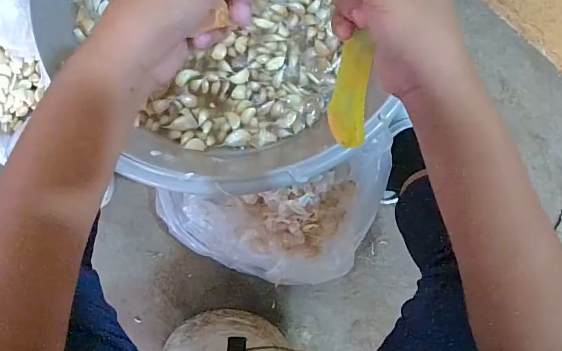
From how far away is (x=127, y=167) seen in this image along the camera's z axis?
0.502m

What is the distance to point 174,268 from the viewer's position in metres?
0.738

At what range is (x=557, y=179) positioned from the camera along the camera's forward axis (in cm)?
87.9

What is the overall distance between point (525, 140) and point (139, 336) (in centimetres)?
90.9

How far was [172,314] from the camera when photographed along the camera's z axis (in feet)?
2.431

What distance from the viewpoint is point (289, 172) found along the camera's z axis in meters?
0.538

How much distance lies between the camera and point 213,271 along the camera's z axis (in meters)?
0.750

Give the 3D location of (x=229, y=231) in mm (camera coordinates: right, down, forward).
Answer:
(-76, 83, 629)

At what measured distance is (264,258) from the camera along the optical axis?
23.58 inches

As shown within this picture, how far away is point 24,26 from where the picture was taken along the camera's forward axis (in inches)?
21.12

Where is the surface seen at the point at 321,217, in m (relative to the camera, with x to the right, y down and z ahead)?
(0.057, 0.059, 0.607)

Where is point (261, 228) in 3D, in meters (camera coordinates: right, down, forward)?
(-0.028, 0.078, 0.618)

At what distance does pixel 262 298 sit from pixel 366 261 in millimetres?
209

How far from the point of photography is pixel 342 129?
0.291 m
